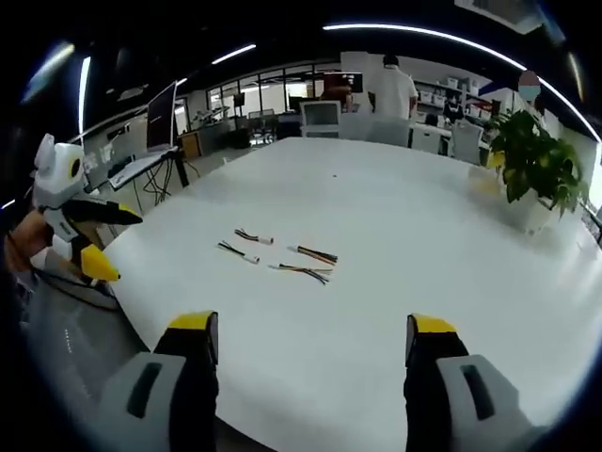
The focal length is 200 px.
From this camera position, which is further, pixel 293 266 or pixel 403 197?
pixel 403 197

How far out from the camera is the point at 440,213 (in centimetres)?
39.4

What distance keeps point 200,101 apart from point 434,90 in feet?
22.602

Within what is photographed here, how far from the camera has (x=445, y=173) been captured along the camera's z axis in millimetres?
623

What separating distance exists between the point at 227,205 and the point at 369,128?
3.400 ft

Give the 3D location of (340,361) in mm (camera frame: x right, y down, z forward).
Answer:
(35, 139, 176)

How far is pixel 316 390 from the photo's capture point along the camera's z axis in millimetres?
150

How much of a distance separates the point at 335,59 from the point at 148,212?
19.297ft

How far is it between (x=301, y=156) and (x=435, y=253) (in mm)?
643

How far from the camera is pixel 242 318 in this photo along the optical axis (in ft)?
0.734

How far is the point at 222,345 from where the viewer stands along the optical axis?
0.629ft

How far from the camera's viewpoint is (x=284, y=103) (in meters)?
4.888

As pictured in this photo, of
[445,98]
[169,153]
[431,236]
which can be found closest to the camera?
[431,236]

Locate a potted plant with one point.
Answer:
(531, 160)

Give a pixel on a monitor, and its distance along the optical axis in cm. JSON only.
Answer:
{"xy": [162, 120], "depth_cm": 49.7}

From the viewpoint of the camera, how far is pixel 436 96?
3.328 meters

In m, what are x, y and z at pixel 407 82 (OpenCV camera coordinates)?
(1.327, -1.973, 1.859)

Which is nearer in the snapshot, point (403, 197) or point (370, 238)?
point (370, 238)

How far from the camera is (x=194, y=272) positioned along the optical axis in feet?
0.942
